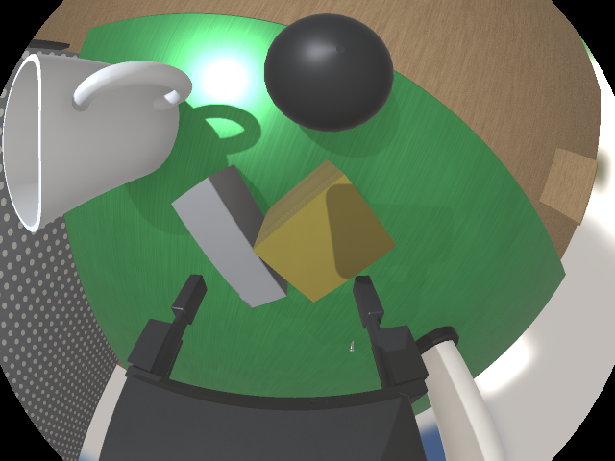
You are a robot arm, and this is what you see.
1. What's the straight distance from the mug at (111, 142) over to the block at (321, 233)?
12 cm
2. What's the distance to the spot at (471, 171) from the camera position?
14 cm
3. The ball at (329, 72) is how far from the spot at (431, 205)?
14 cm
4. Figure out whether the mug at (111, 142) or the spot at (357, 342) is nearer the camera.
the mug at (111, 142)
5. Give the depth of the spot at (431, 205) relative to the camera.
16 cm
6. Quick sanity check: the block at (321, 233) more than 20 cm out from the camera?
no
